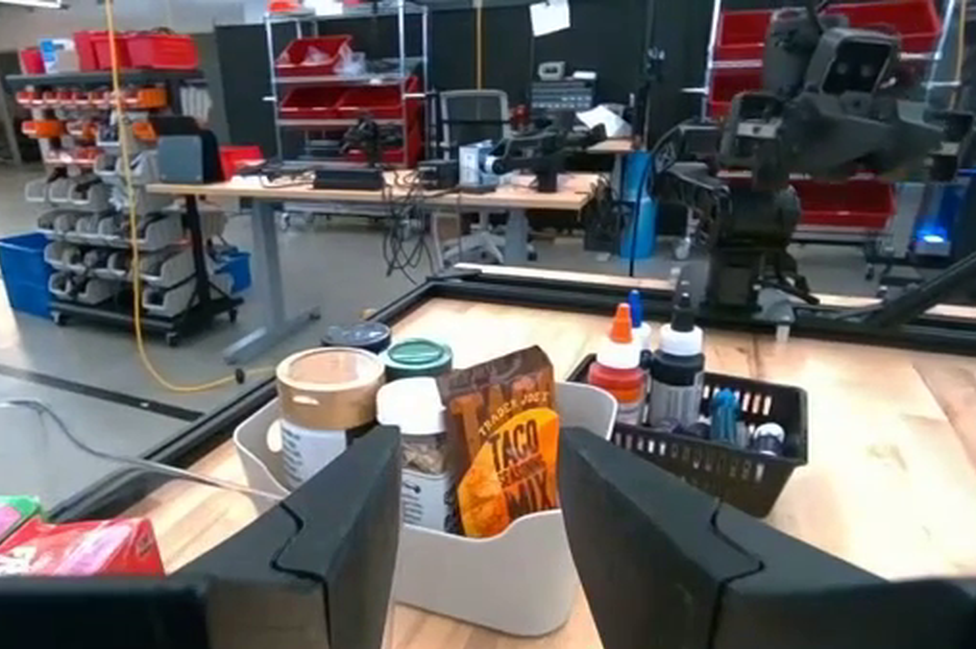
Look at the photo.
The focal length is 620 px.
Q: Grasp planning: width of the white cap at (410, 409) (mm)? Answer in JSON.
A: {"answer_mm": 32}
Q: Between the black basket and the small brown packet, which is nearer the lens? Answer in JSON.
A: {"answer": "small brown packet"}
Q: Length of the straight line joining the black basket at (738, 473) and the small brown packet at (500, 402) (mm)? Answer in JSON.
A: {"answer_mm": 168}
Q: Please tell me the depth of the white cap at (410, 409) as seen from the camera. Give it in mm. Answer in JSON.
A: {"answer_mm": 300}
